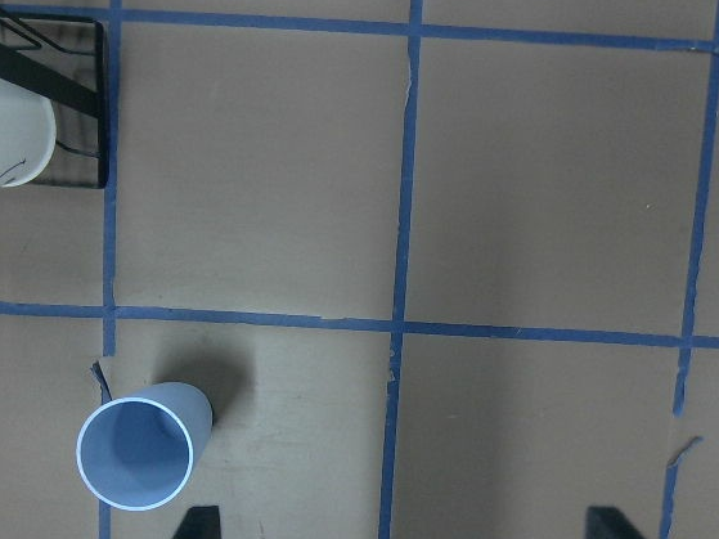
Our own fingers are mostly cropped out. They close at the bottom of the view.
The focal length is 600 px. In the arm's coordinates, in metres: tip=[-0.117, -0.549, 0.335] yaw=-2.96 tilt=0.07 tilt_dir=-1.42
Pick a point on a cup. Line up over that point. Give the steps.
Cup: at (140, 443)
Where the gripper would land: (369, 358)
Offset right in the image ≈ -0.185 m
Offset up in the image ≈ -0.061 m
Image right, in the arm's axes = (cos(yaw), sin(yaw)) = (cos(-2.96), sin(-2.96)) = (-0.984, -0.181)
Image up, in the arm's axes = (-sin(yaw), cos(yaw)) = (0.181, -0.984)
Move = offset right · image right + offset up · image up = -0.185 · (-0.984, -0.181) + (-0.061) · (0.181, -0.984) = (0.171, 0.094) m
Target = tip + move = (-0.117, -0.549) + (0.171, 0.094) = (0.054, -0.455) m
Distance to move = √(0.171² + 0.094²) = 0.195 m
Lined up before the move (within 0.02 m)? 0.195 ≥ 0.02, so no
